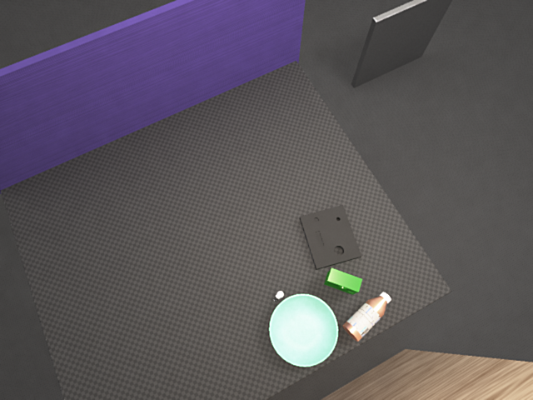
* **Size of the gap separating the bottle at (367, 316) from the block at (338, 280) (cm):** 3.6 centimeters
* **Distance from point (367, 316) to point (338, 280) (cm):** 12.1 centimeters
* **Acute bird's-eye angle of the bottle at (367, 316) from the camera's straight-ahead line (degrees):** 49 degrees
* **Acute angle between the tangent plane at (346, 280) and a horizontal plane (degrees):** 0 degrees
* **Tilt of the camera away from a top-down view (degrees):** 20 degrees
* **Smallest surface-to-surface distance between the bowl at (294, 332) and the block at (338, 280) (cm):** 4.8 centimeters
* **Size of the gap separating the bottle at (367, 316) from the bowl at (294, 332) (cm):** 1.8 centimeters
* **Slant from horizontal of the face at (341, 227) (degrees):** 0 degrees
